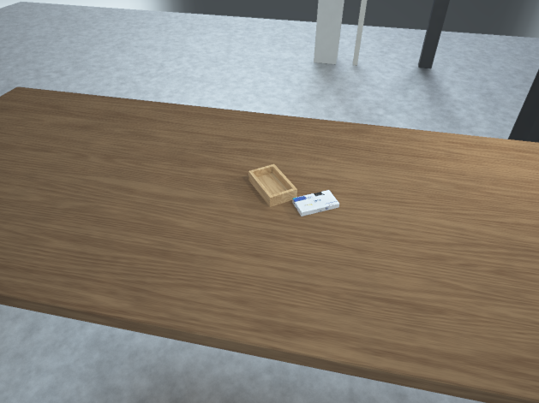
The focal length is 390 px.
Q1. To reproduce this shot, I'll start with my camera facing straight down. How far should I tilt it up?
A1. ~50 degrees.

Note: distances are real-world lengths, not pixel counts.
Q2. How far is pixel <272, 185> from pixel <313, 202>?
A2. ~9.8 cm.

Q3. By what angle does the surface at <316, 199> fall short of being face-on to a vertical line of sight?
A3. ~0 degrees.

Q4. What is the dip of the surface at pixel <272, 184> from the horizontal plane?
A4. ~0 degrees.

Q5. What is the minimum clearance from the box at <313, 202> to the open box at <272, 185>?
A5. ~0.6 cm.

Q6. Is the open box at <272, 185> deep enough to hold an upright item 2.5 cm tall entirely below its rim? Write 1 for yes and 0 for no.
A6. 0

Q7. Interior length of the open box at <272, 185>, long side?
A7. ~8.5 cm.

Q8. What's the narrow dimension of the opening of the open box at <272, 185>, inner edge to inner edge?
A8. ~4.7 cm.

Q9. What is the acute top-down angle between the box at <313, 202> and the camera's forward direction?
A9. ~70 degrees.

